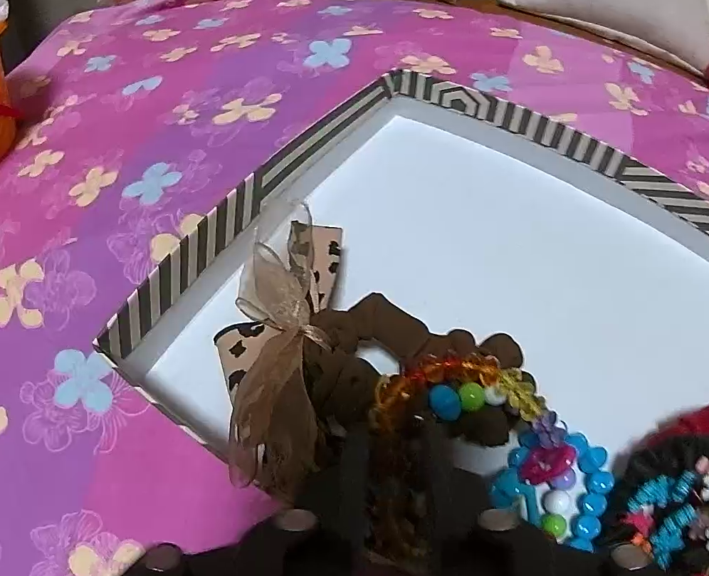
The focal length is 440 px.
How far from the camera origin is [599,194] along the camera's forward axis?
224 millimetres

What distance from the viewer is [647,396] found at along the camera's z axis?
156 millimetres

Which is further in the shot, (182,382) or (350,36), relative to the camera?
(350,36)

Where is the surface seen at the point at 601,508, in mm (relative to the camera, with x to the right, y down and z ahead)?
(86, 76, 122)

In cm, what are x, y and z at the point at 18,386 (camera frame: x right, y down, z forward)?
(-16.9, 4.2, 16.7)

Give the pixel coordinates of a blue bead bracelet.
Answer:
(593, 488)

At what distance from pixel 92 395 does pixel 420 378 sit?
0.142m

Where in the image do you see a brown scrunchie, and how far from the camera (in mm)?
[340, 359], 136 mm

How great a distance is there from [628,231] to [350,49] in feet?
0.900

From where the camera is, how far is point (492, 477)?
0.463 feet

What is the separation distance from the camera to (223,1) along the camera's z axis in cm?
49.5

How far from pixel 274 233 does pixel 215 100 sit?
7.53 inches

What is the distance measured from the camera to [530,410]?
0.128 m

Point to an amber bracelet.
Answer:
(468, 370)

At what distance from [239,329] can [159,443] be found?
0.187ft

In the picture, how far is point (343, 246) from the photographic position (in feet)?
0.673

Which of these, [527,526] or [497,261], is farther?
[497,261]

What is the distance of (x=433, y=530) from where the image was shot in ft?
0.234

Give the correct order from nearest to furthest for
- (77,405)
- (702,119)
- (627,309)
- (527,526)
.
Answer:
(527,526) < (77,405) < (627,309) < (702,119)

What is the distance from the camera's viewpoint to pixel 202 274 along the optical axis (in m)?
0.178
